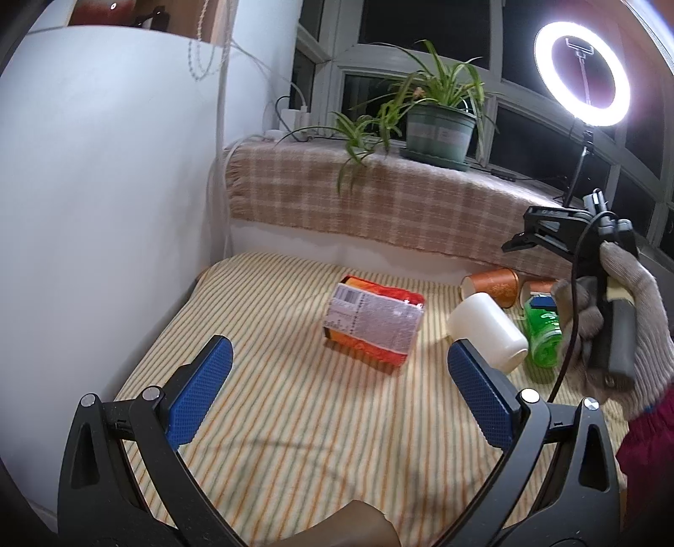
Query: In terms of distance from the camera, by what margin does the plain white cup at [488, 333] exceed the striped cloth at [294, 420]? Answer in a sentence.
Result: The plain white cup at [488, 333] is farther from the camera than the striped cloth at [294, 420] by 4.1 centimeters.
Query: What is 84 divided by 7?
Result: 12
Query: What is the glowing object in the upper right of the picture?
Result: A ring light
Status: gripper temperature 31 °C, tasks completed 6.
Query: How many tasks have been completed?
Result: 6 tasks
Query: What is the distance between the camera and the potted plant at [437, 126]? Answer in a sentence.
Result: The potted plant at [437, 126] has a depth from the camera of 39.9 centimeters.
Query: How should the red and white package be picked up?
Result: Grip it gently by opposite sides
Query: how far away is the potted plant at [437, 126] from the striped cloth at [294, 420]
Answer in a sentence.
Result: The direct distance between the striped cloth at [294, 420] and the potted plant at [437, 126] works out to 49.8 centimeters.
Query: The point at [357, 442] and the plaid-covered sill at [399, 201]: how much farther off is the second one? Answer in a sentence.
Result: Seen from the camera, the plaid-covered sill at [399, 201] lies further off than the point at [357, 442] by about 19.0 centimeters.
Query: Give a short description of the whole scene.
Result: A striped cloth covers a surface beside a window, with a red and white package and several containers lying on it. A leafy plant sits on a cloth-covered ledge behind, and a bright light shines at the upper right. On the right, a gloved hand holds a dark device, and black gripper jaws with blue pads reach in from the bottom.
